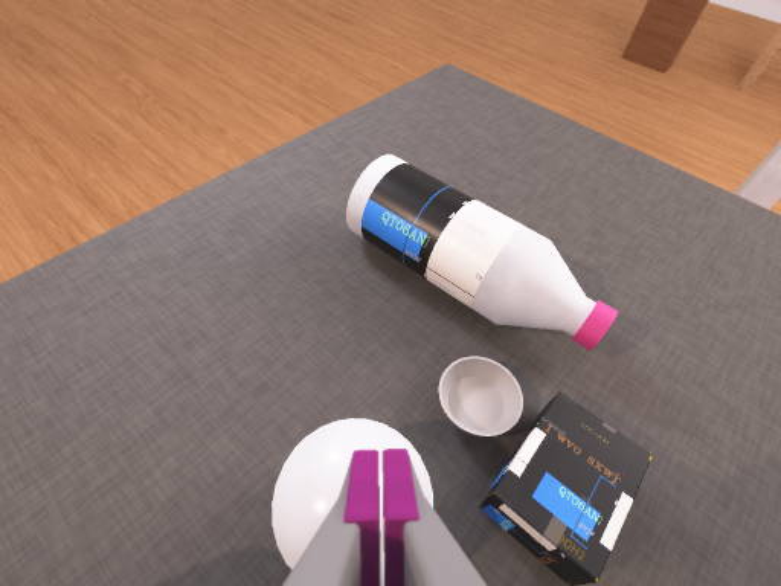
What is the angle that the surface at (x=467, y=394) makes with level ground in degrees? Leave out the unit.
0
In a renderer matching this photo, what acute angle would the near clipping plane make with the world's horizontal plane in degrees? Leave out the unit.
38
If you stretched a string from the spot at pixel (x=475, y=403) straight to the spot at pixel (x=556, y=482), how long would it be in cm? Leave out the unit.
6.5
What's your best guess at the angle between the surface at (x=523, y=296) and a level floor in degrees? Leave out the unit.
61
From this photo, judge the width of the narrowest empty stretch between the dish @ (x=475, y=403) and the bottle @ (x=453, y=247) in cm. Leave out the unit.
2.6
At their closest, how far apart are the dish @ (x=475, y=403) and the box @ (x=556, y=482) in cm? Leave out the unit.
0.8
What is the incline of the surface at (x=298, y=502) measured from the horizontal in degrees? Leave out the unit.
39
